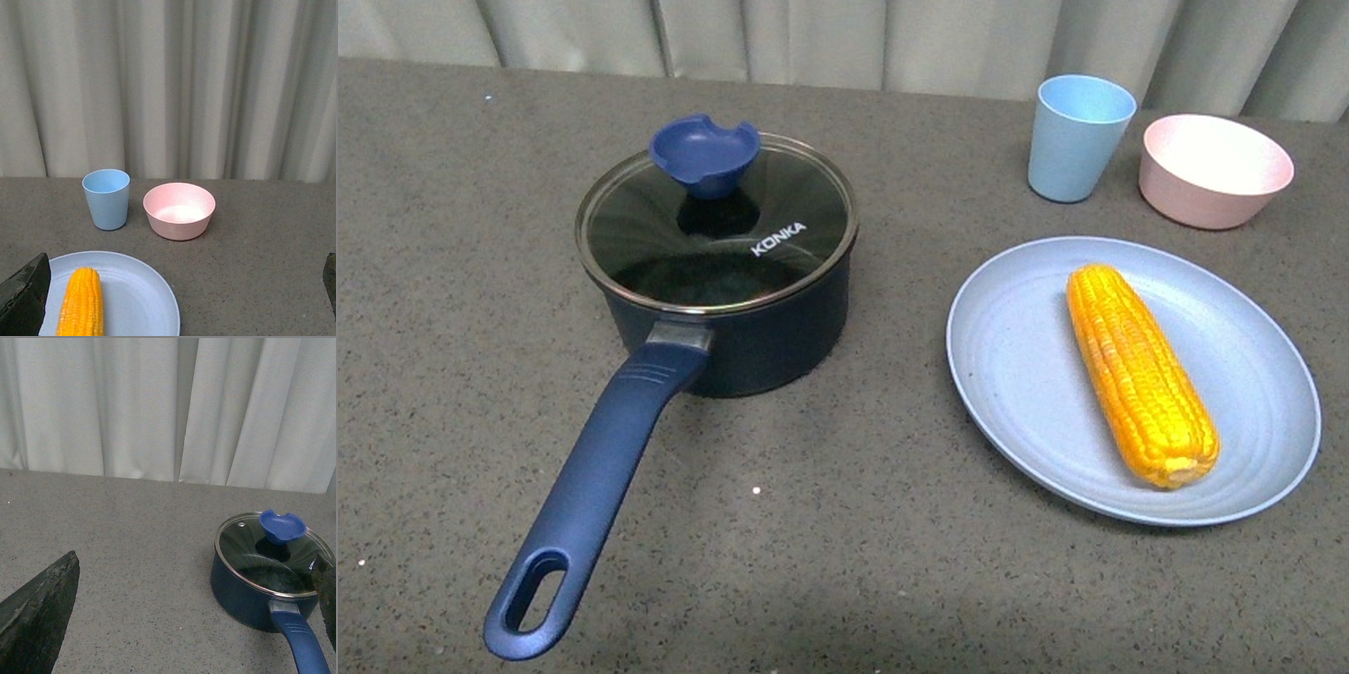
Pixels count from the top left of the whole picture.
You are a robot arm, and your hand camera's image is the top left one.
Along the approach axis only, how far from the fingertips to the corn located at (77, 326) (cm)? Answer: 15.1
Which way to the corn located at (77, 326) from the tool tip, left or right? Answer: left
